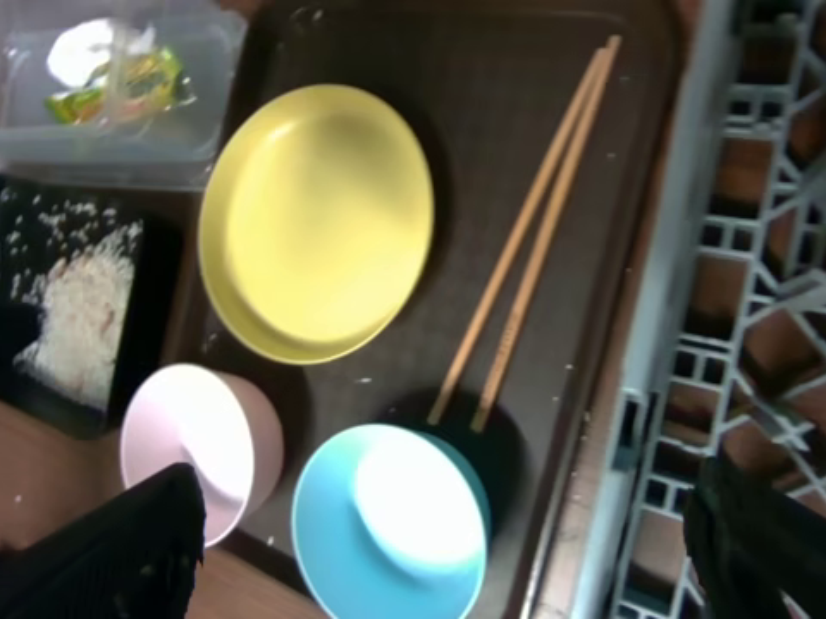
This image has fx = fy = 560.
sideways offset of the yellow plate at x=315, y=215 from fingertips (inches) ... left: 3
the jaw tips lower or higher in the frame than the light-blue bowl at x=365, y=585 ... higher
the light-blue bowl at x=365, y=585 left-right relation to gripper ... left
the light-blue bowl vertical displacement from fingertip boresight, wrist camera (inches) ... down: 9
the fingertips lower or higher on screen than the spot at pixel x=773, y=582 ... higher
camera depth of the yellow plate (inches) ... 15
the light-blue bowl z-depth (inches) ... 13
